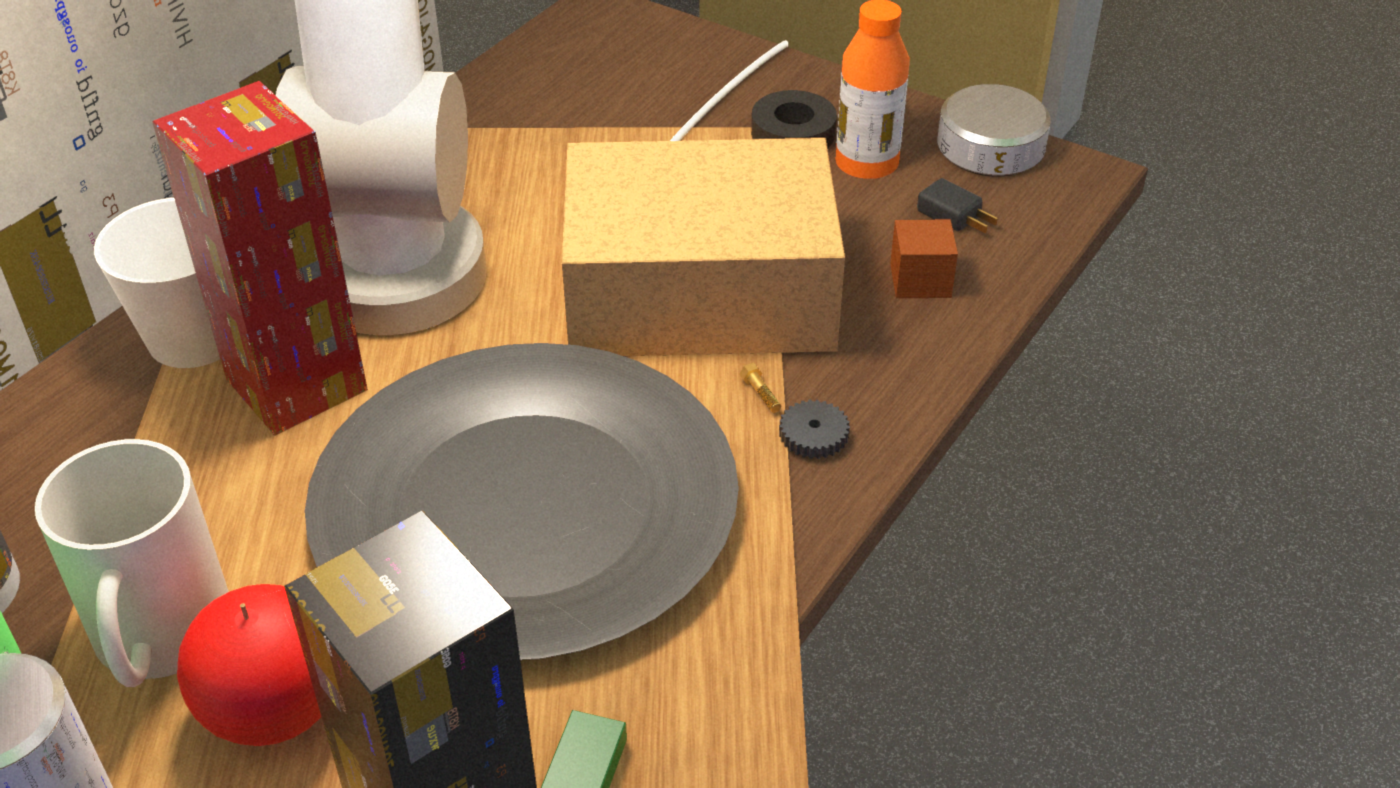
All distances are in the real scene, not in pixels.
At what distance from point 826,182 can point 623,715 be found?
0.405 m

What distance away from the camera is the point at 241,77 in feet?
4.582

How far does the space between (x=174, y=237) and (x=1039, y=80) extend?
150.5cm

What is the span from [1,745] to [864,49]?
0.747 meters

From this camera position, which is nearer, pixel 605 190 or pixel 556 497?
pixel 556 497

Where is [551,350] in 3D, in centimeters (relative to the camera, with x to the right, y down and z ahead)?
(-9.9, -2.9, 103.1)

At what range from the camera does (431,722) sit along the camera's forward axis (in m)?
0.649

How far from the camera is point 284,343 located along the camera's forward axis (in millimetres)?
958

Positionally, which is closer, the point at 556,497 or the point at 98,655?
the point at 98,655

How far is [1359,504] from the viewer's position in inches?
72.07

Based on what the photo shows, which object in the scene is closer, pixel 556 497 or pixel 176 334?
pixel 556 497

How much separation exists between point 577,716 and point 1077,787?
2.903ft

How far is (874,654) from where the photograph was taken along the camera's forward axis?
167.2cm

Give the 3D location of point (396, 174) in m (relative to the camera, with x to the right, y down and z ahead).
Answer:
(-0.193, -0.140, 0.988)

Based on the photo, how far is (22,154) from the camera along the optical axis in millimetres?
1227

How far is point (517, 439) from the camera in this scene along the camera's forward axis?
988mm

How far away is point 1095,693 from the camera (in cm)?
163.5
